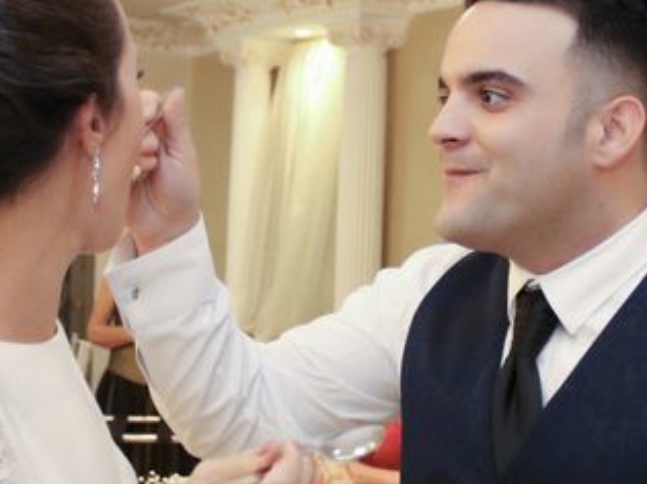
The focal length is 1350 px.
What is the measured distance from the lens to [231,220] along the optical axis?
31.8ft

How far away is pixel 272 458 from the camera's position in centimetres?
115

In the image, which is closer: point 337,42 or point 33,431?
point 33,431

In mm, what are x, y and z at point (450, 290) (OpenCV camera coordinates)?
(168, 64, 1784)

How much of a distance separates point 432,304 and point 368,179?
21.9 ft

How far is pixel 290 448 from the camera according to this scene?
3.78 feet

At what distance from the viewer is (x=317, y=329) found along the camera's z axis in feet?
6.29

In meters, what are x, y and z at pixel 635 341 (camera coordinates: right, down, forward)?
(0.35, 0.11, 1.49)

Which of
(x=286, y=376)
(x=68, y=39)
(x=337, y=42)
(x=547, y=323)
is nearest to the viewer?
(x=68, y=39)

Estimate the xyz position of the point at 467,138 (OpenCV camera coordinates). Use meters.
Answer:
(0.17, -0.13, 1.63)

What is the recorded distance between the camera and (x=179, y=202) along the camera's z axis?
172cm

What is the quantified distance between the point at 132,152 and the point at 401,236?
23.5 feet

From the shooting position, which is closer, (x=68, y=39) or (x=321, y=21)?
(x=68, y=39)

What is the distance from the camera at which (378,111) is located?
8476 mm

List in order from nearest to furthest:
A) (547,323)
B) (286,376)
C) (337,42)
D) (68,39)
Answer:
1. (68,39)
2. (547,323)
3. (286,376)
4. (337,42)

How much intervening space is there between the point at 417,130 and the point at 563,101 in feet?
22.5

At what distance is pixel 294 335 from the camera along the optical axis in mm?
1948

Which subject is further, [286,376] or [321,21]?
[321,21]

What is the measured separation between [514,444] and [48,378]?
1.69 ft

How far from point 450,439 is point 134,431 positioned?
6038 millimetres

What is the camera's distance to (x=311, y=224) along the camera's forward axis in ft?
29.6

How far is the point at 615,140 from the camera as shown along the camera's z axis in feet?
5.35

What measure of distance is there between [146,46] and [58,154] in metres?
9.46
